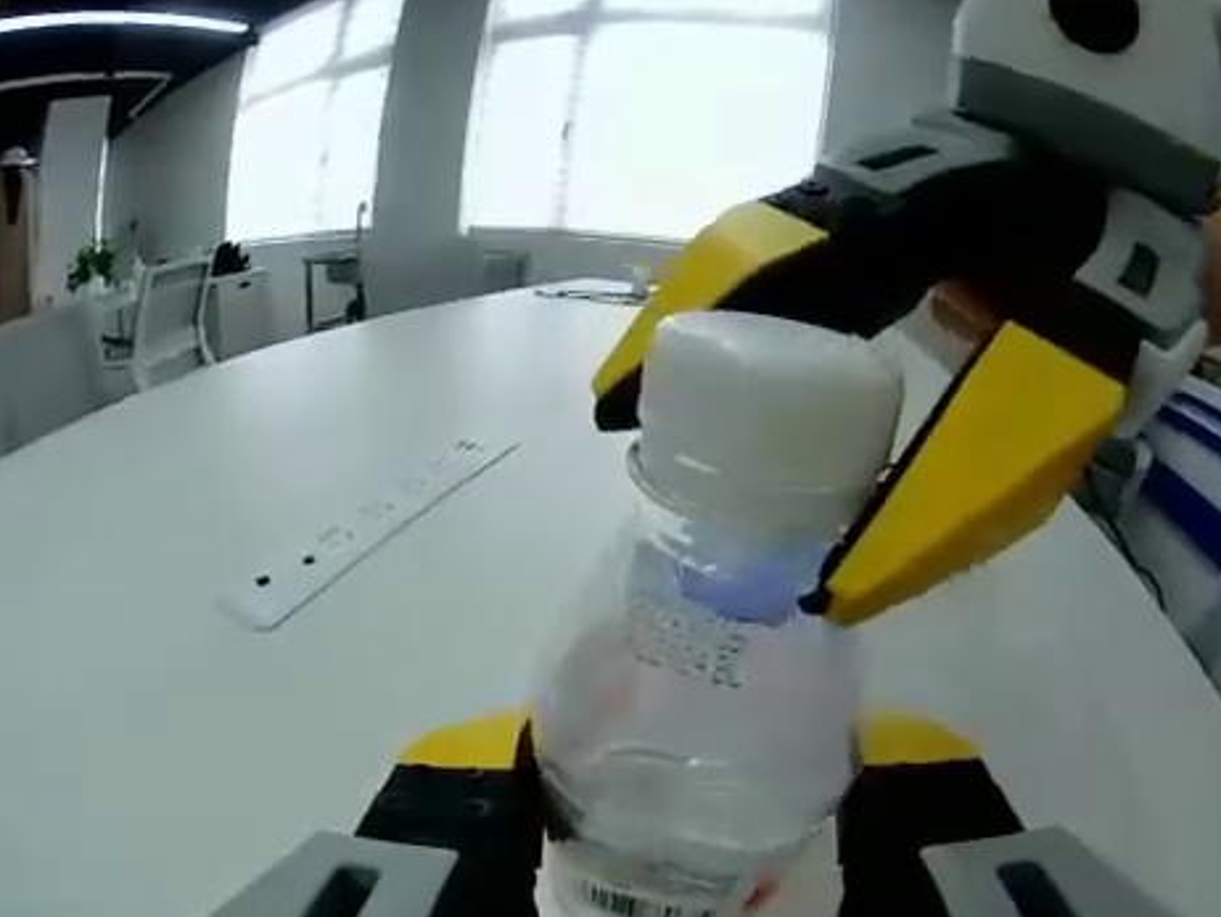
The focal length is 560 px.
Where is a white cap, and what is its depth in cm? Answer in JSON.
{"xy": [767, 397], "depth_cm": 5.8}
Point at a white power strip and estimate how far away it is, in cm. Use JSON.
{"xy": [360, 535], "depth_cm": 31.0}
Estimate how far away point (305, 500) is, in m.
0.333
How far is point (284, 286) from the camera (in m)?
2.750
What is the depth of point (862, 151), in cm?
10.7
